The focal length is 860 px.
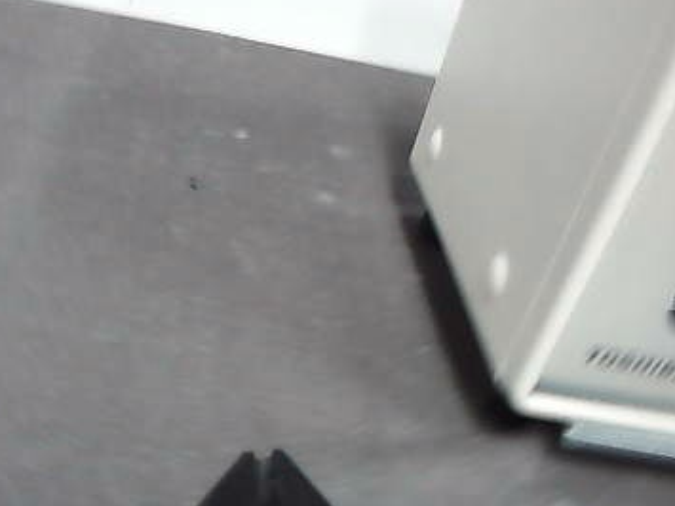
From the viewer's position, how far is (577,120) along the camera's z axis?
30.7 centimetres

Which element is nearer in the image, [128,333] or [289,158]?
[128,333]

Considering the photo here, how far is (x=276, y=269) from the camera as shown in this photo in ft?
1.367

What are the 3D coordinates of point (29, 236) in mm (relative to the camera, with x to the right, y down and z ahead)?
(-139, -7, 381)

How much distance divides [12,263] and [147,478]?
0.430 feet

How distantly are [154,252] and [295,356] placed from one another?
90 mm

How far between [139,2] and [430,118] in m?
0.321

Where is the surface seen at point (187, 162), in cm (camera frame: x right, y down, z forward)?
(-8.6, -5.2, 48.9)

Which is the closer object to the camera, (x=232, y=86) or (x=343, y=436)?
(x=343, y=436)

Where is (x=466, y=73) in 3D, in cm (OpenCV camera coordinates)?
(6.2, -8.7, 42.6)

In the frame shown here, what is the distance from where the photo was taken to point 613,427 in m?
0.334

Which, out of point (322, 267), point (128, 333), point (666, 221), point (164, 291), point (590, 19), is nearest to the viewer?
point (666, 221)

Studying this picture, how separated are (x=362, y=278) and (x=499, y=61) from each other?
0.394 ft

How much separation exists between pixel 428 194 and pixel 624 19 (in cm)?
17.4

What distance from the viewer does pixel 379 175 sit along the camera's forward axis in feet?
1.780

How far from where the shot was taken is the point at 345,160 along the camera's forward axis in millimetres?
550

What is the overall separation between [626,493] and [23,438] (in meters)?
0.227

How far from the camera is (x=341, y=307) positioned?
0.402 metres

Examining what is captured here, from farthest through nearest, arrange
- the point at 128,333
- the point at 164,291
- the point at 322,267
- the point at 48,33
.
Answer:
the point at 48,33
the point at 322,267
the point at 164,291
the point at 128,333

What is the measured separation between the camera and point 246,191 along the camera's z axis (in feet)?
1.568

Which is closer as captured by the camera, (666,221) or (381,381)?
(666,221)

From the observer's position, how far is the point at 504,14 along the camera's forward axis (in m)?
0.390

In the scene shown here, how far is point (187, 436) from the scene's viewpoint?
0.993 feet
